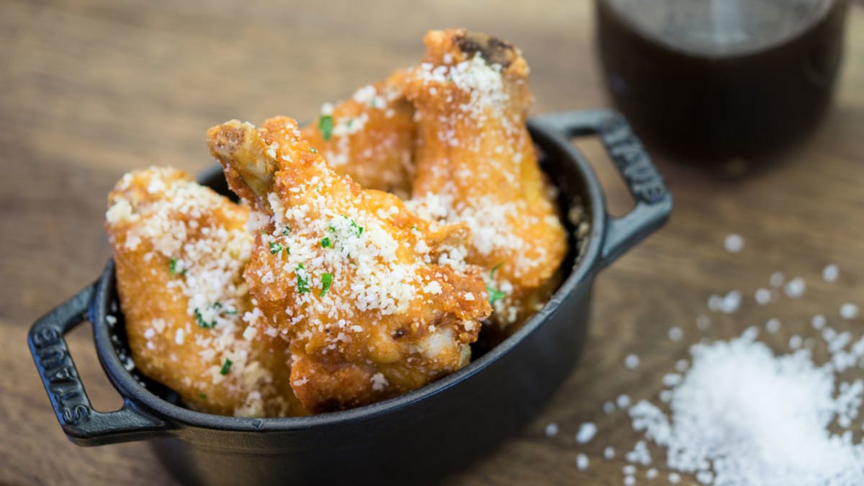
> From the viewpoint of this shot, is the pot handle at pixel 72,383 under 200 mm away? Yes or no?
No.
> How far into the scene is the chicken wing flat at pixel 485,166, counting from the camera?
Roughly 367 mm.
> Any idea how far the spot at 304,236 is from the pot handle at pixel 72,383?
Roughly 70 mm.
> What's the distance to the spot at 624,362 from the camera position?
Roughly 410 mm.
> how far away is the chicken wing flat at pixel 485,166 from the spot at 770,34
Roughly 110 mm.
